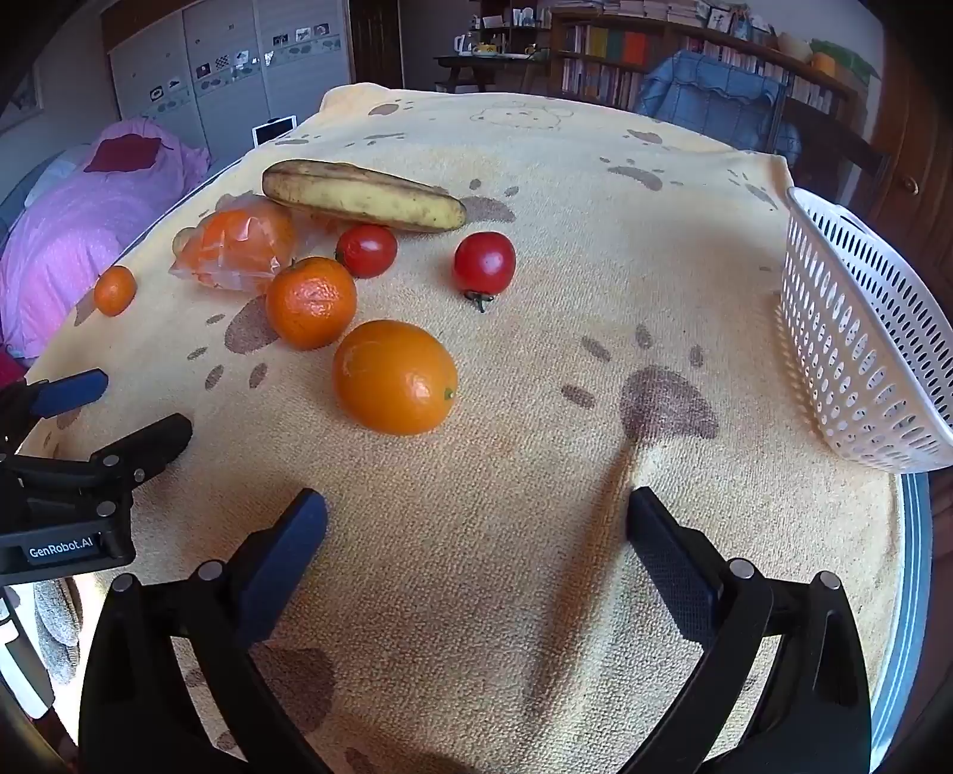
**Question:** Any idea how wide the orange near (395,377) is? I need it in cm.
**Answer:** roughly 4 cm

